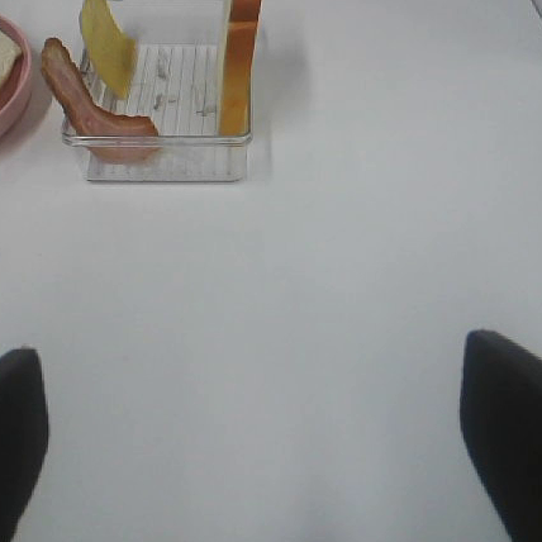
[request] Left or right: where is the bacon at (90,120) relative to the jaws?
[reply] Left, judging by the image.
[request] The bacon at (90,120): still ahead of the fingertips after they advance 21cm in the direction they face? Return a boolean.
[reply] true
